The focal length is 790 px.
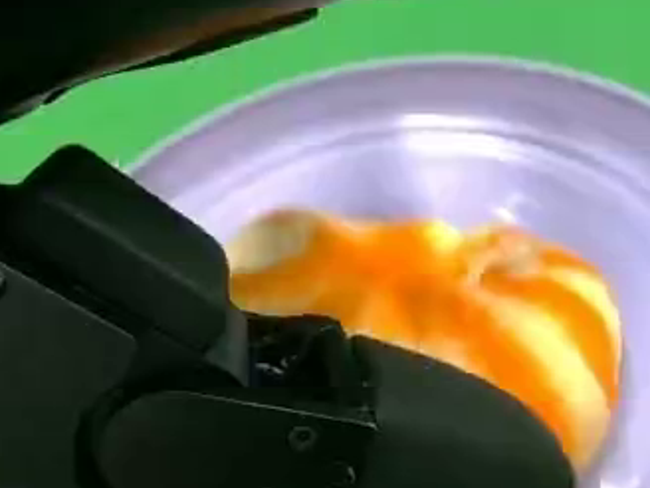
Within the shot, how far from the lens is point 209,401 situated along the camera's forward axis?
9.2cm

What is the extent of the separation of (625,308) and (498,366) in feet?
0.20

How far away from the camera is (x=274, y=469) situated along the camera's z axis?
0.320 feet

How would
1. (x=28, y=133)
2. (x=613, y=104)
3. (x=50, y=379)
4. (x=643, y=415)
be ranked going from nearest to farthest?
1. (x=50, y=379)
2. (x=643, y=415)
3. (x=613, y=104)
4. (x=28, y=133)

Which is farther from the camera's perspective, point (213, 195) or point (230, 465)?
point (213, 195)

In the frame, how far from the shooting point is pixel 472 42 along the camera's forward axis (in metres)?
0.32

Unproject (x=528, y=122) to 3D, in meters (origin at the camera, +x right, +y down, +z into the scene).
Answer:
(0.064, -0.039, 0.241)

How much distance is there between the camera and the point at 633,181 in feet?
0.72

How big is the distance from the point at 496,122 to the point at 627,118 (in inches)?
1.62

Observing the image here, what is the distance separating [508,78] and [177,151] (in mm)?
108

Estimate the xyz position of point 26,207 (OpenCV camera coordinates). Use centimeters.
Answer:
(-3.3, -0.4, 8.9)

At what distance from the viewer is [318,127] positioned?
0.26m

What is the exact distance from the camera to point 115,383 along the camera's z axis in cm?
9.1

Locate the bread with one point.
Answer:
(433, 320)

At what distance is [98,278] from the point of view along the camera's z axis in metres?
0.09

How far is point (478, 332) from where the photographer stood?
0.16m

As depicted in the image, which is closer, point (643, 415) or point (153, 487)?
point (153, 487)

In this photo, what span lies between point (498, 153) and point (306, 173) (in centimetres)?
6.2
